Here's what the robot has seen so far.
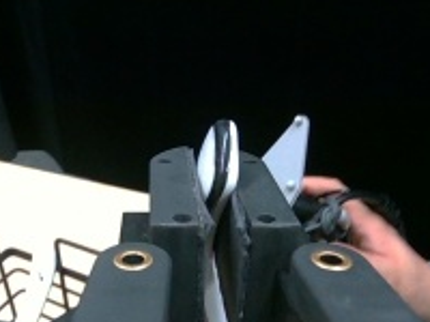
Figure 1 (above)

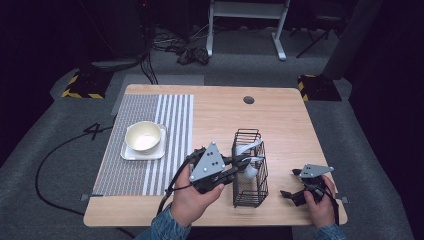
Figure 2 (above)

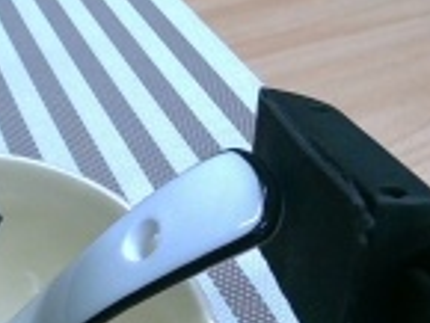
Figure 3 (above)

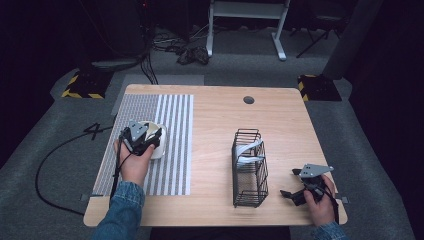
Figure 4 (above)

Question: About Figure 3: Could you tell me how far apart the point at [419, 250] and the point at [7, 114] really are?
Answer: 0.222 metres

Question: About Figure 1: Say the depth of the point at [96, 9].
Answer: 1.170 metres

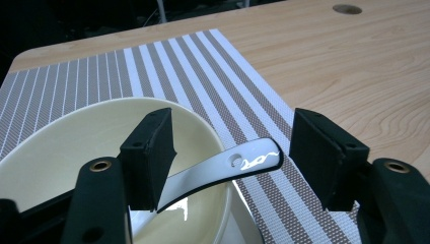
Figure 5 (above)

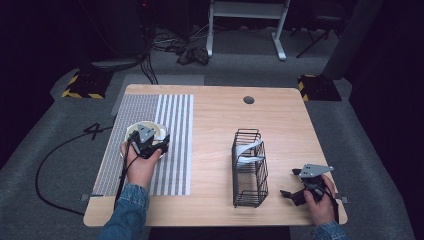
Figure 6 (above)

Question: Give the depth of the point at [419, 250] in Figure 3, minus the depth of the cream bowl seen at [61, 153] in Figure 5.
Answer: -0.054 metres

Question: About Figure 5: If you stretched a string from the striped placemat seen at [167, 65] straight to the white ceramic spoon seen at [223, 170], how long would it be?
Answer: 0.228 metres

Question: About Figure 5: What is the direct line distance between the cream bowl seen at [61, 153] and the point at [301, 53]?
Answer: 0.294 metres

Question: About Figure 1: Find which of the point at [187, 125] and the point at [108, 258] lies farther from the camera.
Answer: the point at [187, 125]

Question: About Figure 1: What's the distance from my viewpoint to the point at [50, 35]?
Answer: 1.285 metres

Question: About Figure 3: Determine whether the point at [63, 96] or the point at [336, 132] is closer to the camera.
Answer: the point at [336, 132]

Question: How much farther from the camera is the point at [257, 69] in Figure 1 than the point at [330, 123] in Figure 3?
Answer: 0.930 metres

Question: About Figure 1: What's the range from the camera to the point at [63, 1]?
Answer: 1.212 metres

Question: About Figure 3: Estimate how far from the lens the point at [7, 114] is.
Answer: 0.270 metres

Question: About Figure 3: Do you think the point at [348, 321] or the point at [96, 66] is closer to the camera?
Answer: the point at [348, 321]

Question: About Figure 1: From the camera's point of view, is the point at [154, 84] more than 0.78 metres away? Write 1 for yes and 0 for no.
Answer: 1

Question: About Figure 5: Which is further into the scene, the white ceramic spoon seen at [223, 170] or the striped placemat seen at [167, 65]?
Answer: the striped placemat

